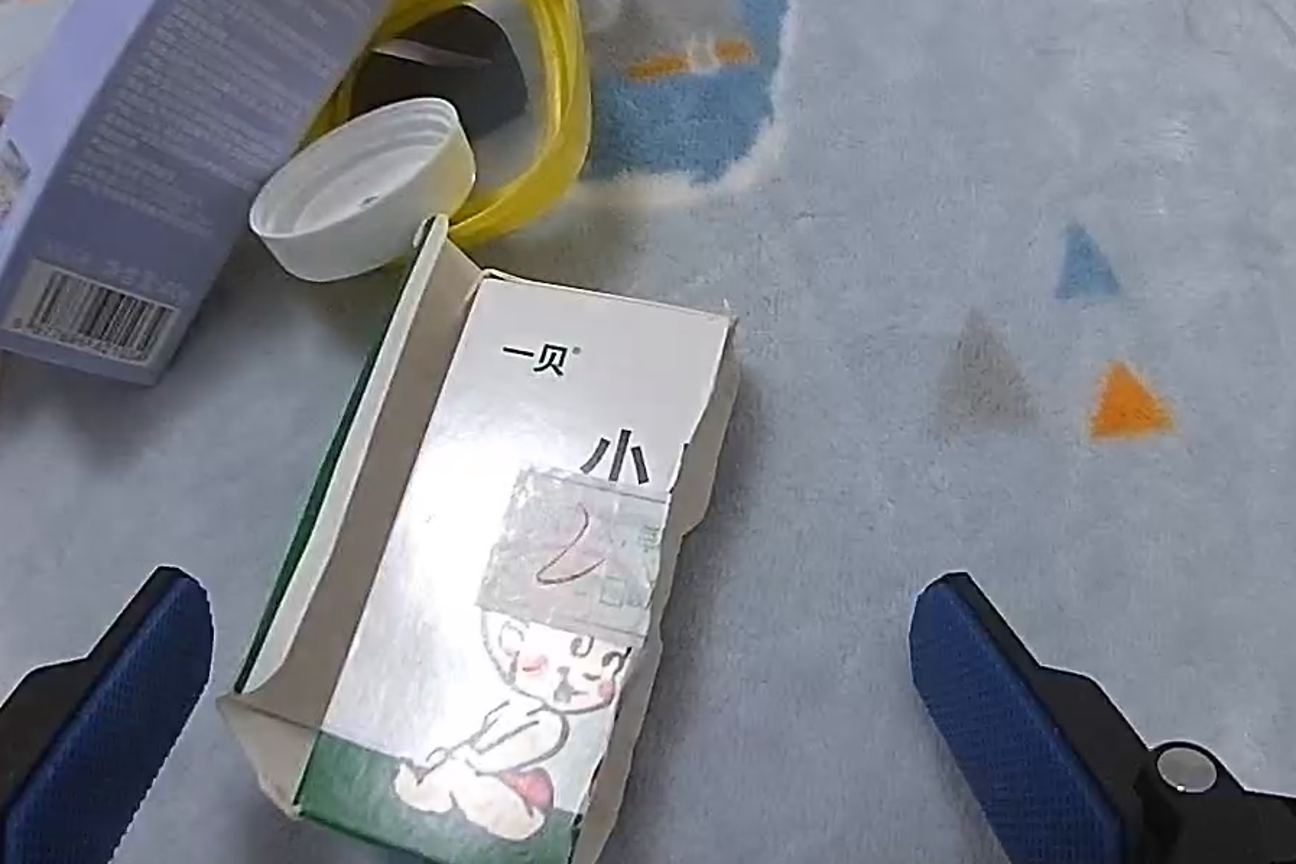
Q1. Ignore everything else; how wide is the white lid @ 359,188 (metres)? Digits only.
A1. 0.038

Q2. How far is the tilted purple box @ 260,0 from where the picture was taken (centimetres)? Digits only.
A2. 13.6

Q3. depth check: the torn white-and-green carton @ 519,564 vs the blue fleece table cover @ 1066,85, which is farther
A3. blue fleece table cover

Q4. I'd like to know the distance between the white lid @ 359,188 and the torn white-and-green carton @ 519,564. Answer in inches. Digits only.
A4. 2.8

